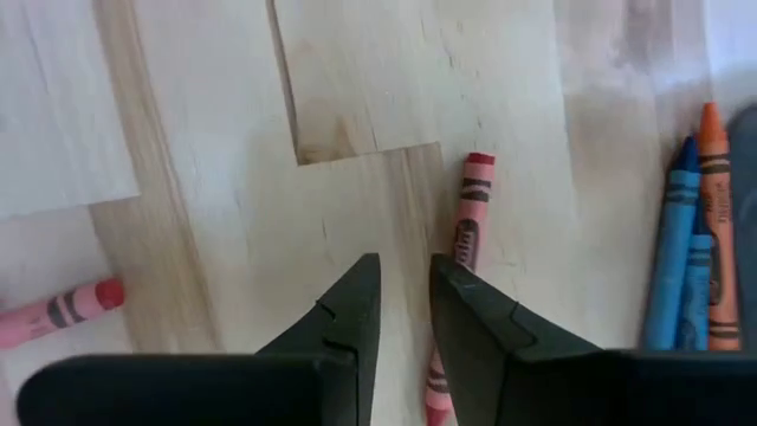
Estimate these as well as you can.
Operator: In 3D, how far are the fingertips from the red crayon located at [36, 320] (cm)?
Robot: 9.9
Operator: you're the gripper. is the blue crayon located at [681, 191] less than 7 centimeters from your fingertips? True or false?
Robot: False.
